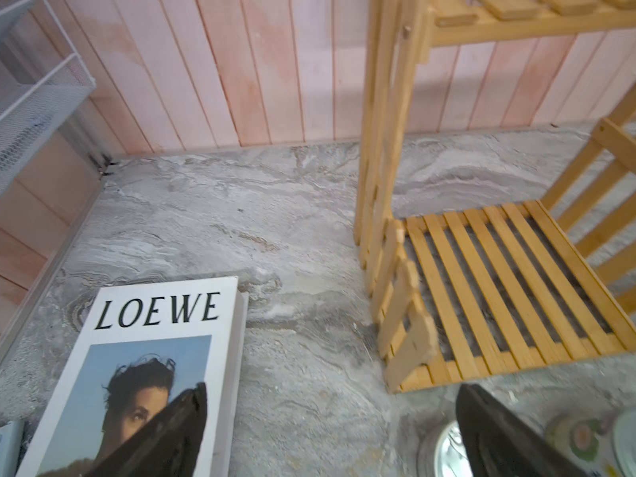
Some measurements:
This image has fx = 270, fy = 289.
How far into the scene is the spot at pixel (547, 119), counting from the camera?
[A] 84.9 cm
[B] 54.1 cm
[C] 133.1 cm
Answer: [B] 54.1 cm
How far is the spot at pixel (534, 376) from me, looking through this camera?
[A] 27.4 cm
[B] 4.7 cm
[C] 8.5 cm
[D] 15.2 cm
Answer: [A] 27.4 cm
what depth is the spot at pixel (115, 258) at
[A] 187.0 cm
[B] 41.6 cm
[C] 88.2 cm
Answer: [B] 41.6 cm
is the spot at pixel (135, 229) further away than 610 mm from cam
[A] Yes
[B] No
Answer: [B] No
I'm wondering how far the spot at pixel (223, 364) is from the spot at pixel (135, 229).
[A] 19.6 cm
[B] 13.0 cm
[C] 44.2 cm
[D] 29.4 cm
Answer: [D] 29.4 cm
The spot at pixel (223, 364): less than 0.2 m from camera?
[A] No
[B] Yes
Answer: [A] No
